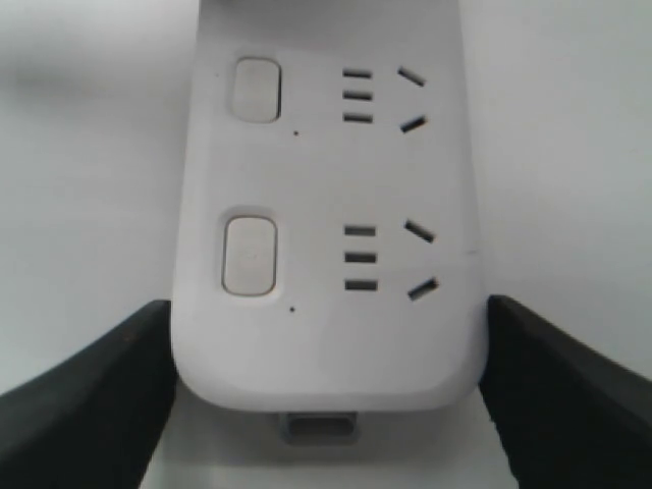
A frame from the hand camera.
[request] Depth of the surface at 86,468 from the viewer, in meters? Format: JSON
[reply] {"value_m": 0.080}
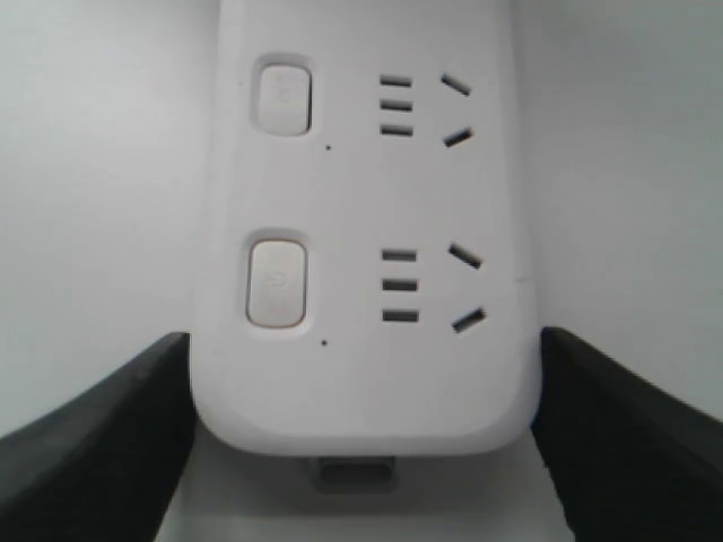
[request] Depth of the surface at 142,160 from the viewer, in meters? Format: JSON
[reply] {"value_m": 0.142}
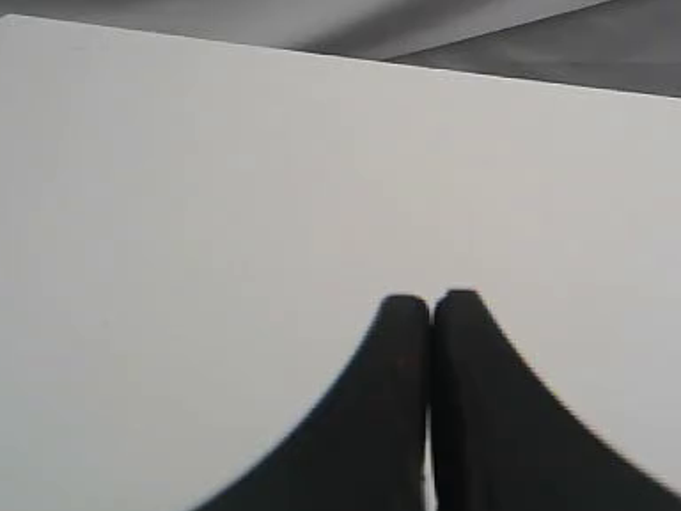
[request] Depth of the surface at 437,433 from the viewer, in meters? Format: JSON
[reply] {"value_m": 0.106}
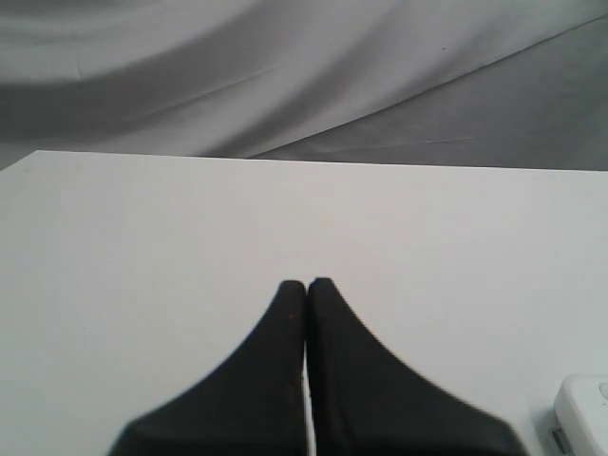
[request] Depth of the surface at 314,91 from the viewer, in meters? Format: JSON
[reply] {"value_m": 1.172}
